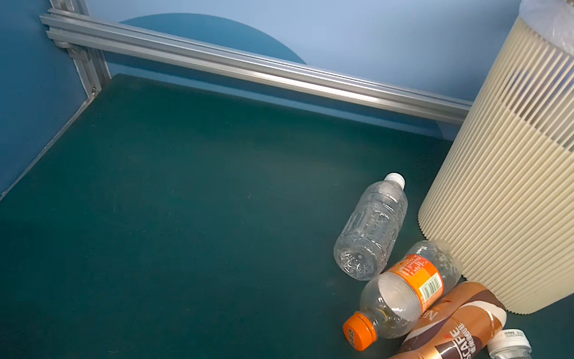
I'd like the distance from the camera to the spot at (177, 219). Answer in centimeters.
37.9 centimeters or so.
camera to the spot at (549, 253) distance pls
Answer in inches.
I'd say 10.6 inches.
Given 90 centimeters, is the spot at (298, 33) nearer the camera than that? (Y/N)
Y
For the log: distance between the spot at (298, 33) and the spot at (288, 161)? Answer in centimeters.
That's roughly 18.8 centimeters.
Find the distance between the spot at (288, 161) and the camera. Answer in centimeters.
I'd say 46.7 centimeters.
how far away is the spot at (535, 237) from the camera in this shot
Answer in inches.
10.8 inches or so.
